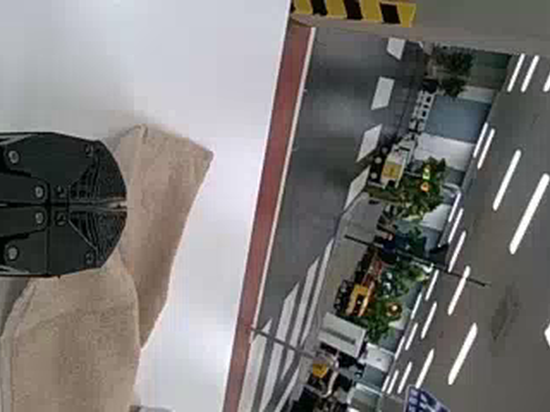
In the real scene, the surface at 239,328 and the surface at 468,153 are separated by 41.6 ft, point to point.
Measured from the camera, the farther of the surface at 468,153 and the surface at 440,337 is the surface at 468,153.
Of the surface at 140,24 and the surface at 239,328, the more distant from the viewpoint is the surface at 239,328.
